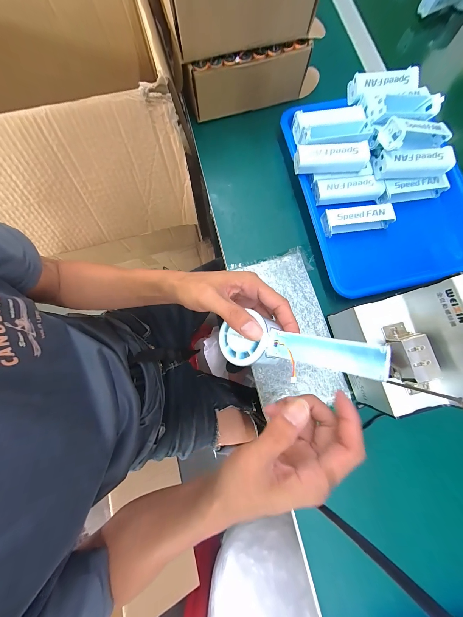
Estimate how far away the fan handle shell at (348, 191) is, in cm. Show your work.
Opposite edges: (313, 193), (385, 187)
Actual size: about 11.4 cm
Size in pixels = sqrt((385 - 313)^2 + (193 - 187)^2) = 72 px
Focal length: about 220 px
Distance = focal length * actual size / size in pixels = 220 * 11.4 / 72 = 34.8 cm
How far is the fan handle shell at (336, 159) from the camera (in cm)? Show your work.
Opposite edges: (293, 161), (370, 155)
Actual size: about 11.6 cm
Size in pixels = sqrt((370 - 293)^2 + (161 - 155)^2) = 77 px
Distance = focal length * actual size / size in pixels = 220 * 11.6 / 77 = 33.1 cm
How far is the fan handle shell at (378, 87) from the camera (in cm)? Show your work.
Opposite edges: (346, 90), (419, 73)
Actual size: about 11.9 cm
Size in pixels = sqrt((419 - 346)^2 + (90 - 73)^2) = 75 px
Distance = focal length * actual size / size in pixels = 220 * 11.9 / 75 = 34.9 cm
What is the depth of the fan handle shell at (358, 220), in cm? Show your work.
Opposite edges: (321, 224), (394, 213)
Actual size: about 11.5 cm
Size in pixels = sqrt((394 - 321)^2 + (224 - 213)^2) = 74 px
Distance = focal length * actual size / size in pixels = 220 * 11.5 / 74 = 34.2 cm
